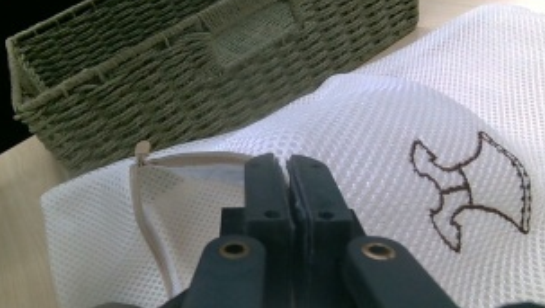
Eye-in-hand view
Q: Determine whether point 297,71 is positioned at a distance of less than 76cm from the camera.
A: Yes
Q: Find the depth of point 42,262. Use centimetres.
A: About 31.1cm from the camera.
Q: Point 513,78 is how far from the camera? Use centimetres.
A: Roughly 31.6cm from the viewpoint.
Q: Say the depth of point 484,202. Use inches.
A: 8.1in from the camera.
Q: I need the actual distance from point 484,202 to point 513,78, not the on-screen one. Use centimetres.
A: Close to 15.8cm.
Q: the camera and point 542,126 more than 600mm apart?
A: No
